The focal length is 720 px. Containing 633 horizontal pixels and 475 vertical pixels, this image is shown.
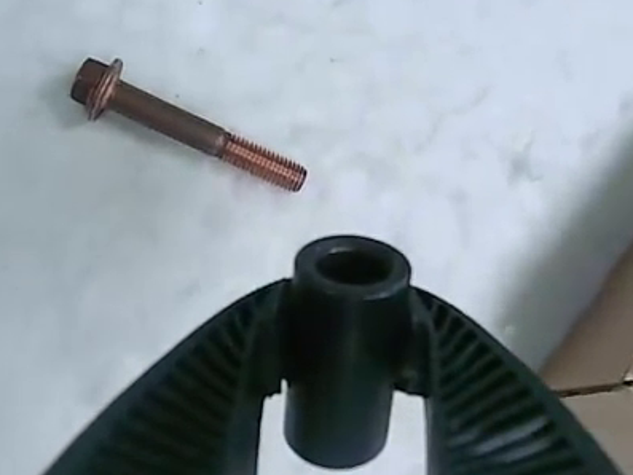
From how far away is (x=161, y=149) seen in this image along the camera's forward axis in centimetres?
23.1

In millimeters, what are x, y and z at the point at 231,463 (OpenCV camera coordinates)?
(-11, 28, 95)

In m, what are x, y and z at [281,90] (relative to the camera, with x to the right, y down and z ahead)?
(-0.012, -0.050, 0.246)

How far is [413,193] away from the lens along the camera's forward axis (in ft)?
0.811

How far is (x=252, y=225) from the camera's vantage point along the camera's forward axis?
23.1cm

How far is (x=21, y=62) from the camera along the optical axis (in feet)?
0.750

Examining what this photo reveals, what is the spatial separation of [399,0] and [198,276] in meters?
0.130

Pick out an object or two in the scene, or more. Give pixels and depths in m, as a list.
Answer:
- black sleeve (345, 345): 0.120 m
- bolt (185, 123): 0.221 m

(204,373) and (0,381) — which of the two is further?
(0,381)

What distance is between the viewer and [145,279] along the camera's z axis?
0.219 meters

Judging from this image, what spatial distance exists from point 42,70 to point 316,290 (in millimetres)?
152

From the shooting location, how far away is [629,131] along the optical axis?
0.909 ft

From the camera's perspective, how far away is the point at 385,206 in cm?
24.3

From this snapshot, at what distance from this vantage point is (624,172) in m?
0.271

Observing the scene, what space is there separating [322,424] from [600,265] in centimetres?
16.5

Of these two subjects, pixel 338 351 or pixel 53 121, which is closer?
pixel 338 351

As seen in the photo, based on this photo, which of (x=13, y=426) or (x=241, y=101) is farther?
(x=241, y=101)

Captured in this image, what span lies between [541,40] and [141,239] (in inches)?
6.77
